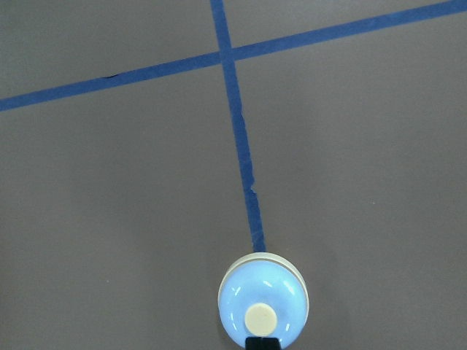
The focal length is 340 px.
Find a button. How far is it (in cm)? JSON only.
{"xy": [260, 318], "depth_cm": 19.7}
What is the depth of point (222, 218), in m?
0.254
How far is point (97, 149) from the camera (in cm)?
26.7
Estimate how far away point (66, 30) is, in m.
0.268
